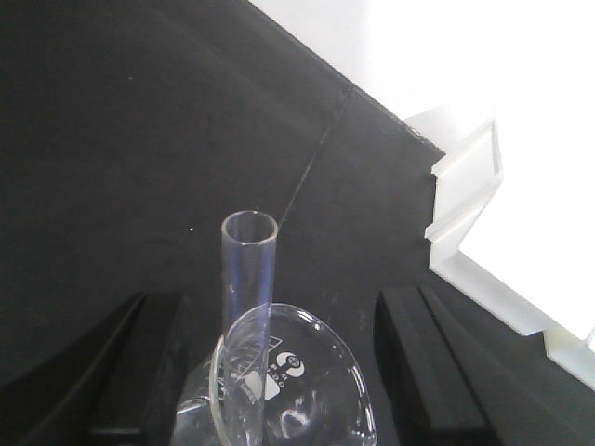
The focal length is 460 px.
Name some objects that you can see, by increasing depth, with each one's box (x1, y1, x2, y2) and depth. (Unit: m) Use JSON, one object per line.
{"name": "clear glass test tube", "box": [221, 211, 278, 446], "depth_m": 0.157}
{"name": "clear glass beaker", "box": [171, 303, 377, 446], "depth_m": 0.218}

